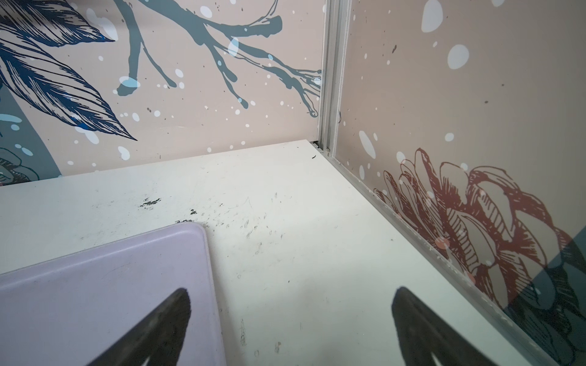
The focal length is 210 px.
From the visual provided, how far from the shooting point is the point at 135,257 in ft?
0.800

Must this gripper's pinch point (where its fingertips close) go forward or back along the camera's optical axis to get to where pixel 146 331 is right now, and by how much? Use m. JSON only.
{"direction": "back", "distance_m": 0.027}

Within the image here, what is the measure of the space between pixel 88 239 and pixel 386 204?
468mm

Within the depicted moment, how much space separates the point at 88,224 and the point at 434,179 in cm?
49.2

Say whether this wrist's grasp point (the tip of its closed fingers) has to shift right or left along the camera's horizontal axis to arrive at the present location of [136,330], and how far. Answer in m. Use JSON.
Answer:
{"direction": "left", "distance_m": 0.051}

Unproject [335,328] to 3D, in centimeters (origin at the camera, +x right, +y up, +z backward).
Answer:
(4.0, -12.7, -18.8)

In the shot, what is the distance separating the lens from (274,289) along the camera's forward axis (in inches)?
8.52

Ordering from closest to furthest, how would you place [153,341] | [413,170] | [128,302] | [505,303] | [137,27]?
[153,341], [128,302], [505,303], [413,170], [137,27]

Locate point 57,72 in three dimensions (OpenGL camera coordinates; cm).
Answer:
(-39.4, 16.9, -34.4)

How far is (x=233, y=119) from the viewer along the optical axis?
0.471 metres

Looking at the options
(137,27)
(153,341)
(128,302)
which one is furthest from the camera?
(137,27)

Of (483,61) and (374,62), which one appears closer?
(483,61)

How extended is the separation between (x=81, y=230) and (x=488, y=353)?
0.472 m

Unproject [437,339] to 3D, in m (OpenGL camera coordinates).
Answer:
(0.047, -0.049, -0.067)

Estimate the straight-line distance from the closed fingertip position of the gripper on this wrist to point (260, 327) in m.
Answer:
0.124

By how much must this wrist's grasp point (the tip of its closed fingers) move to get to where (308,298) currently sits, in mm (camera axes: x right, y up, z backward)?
(18, -63, -115)

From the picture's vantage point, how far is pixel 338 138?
51.8 cm

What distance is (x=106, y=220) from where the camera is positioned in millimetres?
297

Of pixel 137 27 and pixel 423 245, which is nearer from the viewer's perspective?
pixel 423 245

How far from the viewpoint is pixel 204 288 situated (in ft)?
0.701

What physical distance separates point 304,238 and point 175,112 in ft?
1.192

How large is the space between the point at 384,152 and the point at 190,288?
34.8 cm

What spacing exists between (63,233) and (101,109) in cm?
22.5

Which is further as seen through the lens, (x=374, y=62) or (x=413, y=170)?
(x=374, y=62)

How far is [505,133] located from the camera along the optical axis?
20.3 centimetres

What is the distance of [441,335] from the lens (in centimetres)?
6.6

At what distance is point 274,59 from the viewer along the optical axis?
1.438 ft
